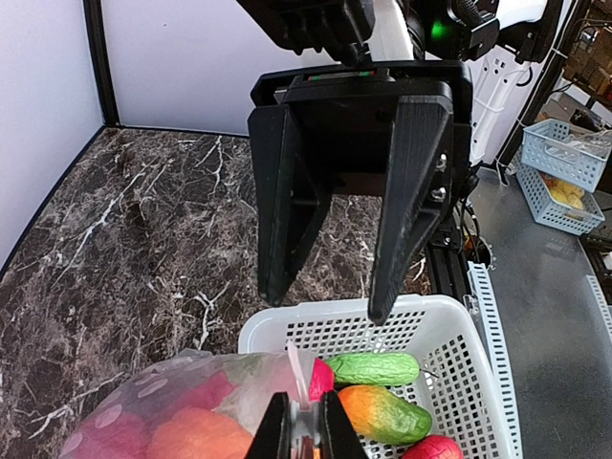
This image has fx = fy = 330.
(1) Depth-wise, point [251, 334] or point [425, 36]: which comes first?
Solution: point [425, 36]
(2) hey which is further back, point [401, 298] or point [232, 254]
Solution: point [232, 254]
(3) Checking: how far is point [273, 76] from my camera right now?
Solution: 0.144m
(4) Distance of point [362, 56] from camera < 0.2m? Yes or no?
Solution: yes
